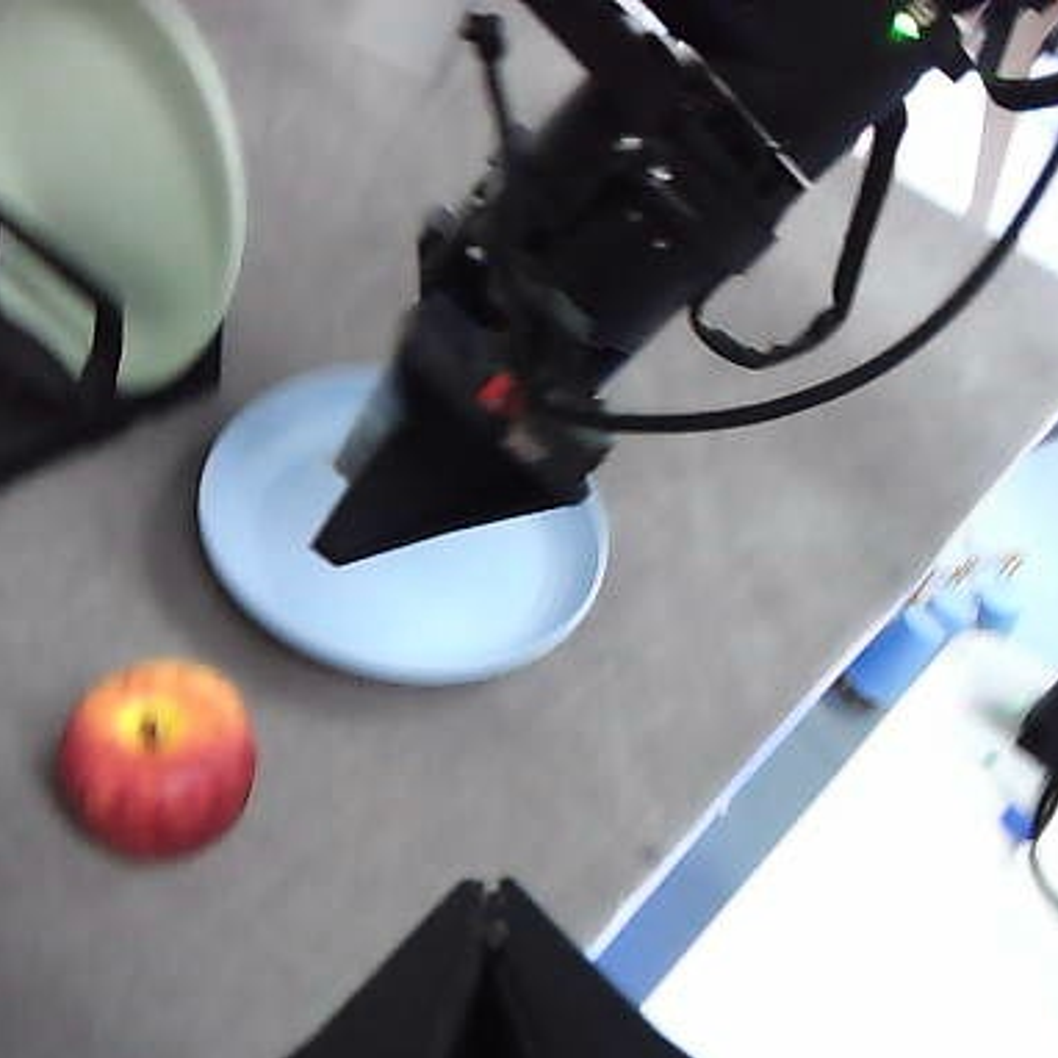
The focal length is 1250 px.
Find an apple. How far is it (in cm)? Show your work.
Position in the image: (156, 757)
Opposite edges: (56, 760), (256, 760)
Size in the image = 256 - 56 = 200 px
Physical size ≈ 7.8 cm
Depth = focal length × physical size / size in the image = 1250 × 7.8 / 200 = 48.8 cm
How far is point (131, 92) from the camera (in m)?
0.572
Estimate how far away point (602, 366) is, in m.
0.383
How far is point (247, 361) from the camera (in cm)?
67.5
